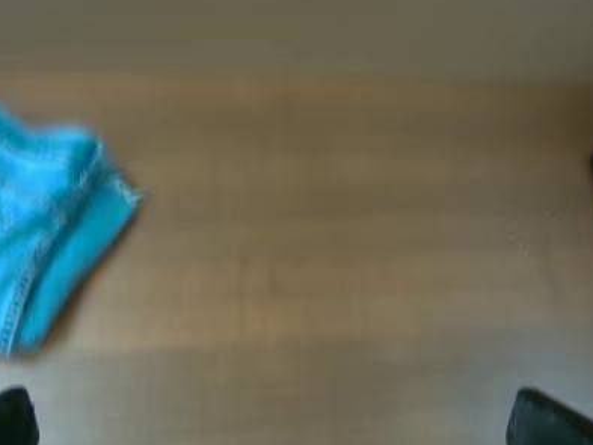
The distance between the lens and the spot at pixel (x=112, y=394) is 43.8 cm.
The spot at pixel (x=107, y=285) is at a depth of 49.5 cm.
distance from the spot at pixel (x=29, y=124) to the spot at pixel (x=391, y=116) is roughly 47.1 cm
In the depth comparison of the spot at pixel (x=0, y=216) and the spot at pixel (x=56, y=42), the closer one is the spot at pixel (x=0, y=216).
